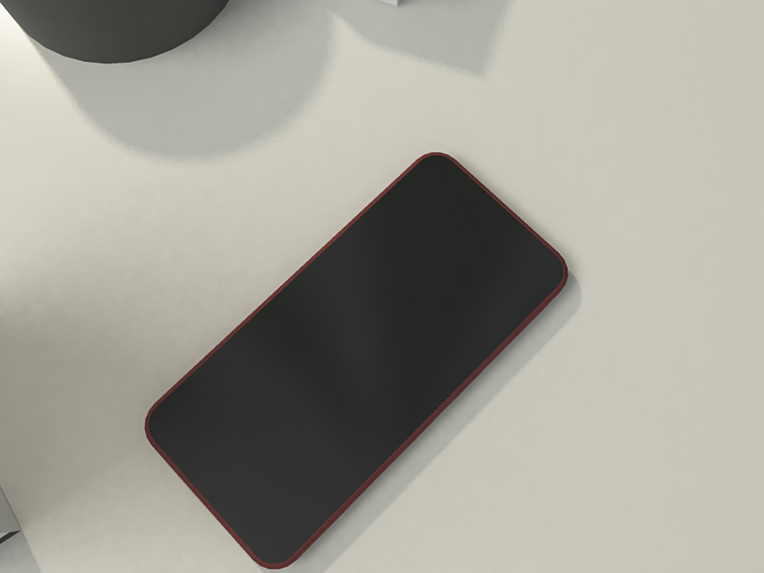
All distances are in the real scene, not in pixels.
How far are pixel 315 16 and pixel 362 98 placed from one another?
43 millimetres

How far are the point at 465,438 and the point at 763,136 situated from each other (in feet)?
0.56

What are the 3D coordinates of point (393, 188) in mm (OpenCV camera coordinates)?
(4, -38, 286)

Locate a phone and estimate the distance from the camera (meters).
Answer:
(354, 357), 0.270 meters

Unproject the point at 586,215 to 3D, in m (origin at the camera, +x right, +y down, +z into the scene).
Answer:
(0.079, -0.028, 0.290)

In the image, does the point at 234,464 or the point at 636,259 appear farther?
the point at 636,259

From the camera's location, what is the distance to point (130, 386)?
0.909ft

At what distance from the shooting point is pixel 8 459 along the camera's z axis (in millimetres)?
271

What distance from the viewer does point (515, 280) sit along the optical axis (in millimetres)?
276

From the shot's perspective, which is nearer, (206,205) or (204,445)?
(204,445)

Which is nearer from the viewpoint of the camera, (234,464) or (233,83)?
(234,464)

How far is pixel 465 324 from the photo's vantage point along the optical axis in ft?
0.89

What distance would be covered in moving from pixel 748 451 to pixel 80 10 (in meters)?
0.29

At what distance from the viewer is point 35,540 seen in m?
0.26

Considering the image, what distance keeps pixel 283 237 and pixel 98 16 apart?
107mm

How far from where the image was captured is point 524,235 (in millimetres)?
280

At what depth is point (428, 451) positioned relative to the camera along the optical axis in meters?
0.27

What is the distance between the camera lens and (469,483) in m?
0.27
